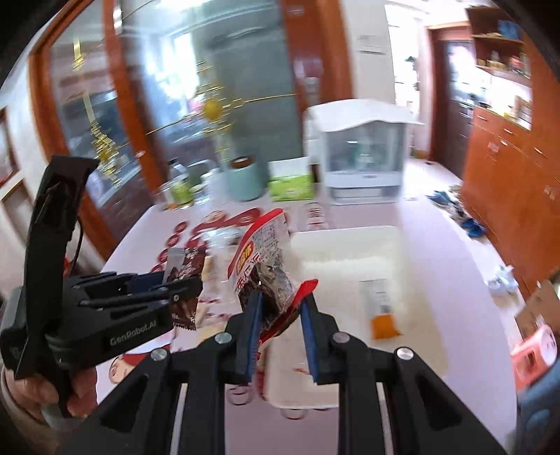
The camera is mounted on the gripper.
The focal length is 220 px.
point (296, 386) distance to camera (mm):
277
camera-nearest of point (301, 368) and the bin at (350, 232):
point (301, 368)
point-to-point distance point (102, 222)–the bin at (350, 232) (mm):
1407
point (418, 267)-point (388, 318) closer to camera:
point (388, 318)
